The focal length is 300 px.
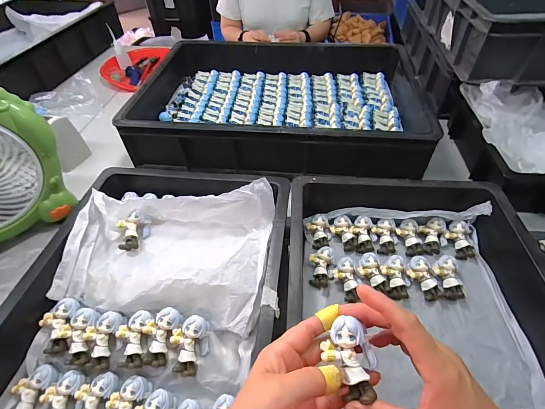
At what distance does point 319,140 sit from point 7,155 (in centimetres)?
48.8

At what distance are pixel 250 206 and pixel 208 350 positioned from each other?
185 millimetres

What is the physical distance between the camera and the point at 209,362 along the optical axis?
354 mm

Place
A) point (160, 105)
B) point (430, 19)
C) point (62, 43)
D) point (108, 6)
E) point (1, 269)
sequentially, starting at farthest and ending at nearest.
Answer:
point (108, 6) > point (62, 43) > point (430, 19) > point (160, 105) > point (1, 269)

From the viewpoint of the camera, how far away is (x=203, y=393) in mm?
343

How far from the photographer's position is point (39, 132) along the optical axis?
0.46 metres

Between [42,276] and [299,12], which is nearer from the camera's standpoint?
[42,276]

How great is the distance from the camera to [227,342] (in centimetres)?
36.6

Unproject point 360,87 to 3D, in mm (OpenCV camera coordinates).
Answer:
(219, -290, 751)

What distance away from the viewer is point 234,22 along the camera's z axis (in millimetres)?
1174

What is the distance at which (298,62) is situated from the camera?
2.620 ft

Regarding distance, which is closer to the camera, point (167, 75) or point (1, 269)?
point (1, 269)

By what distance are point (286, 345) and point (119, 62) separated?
1.03m

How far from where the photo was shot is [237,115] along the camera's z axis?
67.9 centimetres

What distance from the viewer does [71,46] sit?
0.94 meters

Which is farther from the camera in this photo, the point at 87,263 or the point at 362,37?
the point at 362,37

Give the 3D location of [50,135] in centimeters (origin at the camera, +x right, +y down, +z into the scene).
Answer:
(-35.0, -10.8, 47.8)

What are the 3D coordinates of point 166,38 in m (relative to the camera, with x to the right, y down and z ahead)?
(-0.562, -0.881, 1.612)

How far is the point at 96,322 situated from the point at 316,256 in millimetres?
299

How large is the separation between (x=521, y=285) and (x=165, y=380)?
45.9cm

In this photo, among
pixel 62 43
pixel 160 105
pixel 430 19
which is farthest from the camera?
pixel 62 43

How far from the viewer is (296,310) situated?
0.33 m

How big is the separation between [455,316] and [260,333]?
0.908ft
